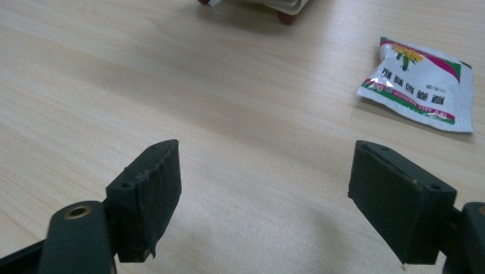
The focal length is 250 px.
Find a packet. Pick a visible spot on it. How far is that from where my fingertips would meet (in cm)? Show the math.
Where the fingertips would meet: pixel (261, 151), depth ≈ 11.2 cm
Packet: pixel (420, 82), depth ≈ 16.6 cm
Forward = object depth - fingertip depth = 16.6 - 11.2 = 5.4 cm
Right of the fingertips ≈ 11.1 cm
Down from the fingertips ≈ -4.3 cm
Straight-line distance = √(forward² + right² + down²) = √(5.4² + 11.1² + (-4.3)²) = 13.1 cm
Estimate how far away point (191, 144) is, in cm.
14.6
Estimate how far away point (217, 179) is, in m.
0.131
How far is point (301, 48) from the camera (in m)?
0.203
